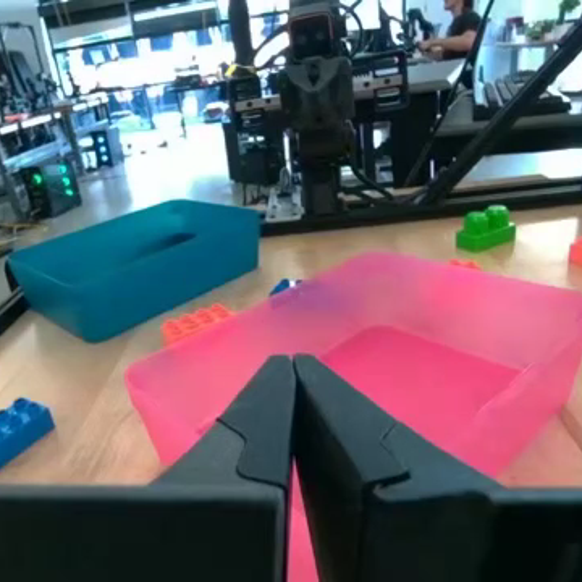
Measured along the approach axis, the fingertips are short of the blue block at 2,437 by 21.0 cm.
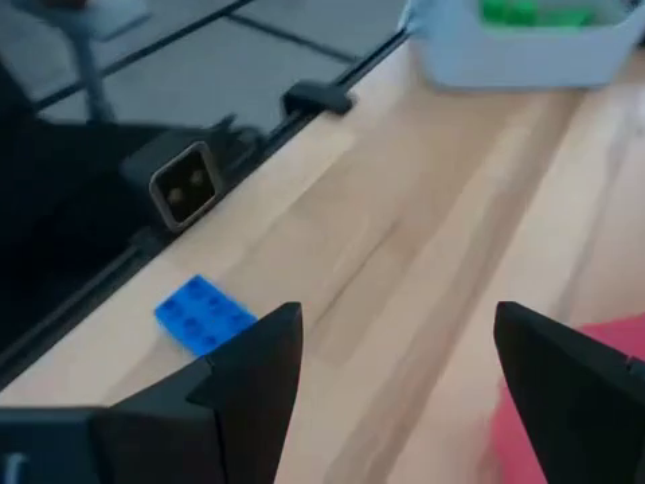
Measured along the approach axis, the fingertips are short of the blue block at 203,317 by 10.9 cm.
